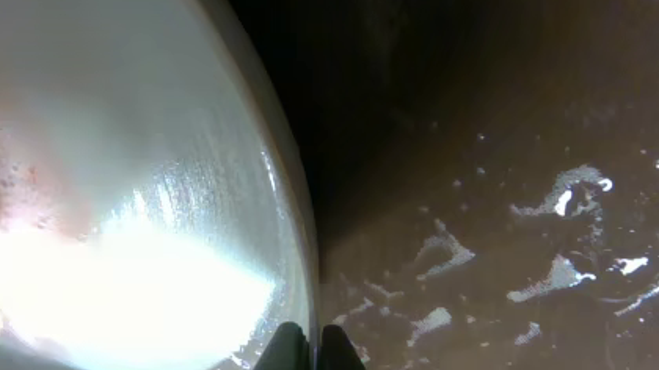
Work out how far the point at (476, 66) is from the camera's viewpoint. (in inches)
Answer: About 3.0 in
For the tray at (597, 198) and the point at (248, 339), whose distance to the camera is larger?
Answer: The point at (248, 339)
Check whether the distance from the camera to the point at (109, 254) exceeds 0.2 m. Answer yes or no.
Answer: No
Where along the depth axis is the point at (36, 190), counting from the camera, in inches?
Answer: About 4.5 in
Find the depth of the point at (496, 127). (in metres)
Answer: About 0.079 m
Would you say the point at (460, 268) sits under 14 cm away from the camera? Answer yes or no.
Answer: Yes
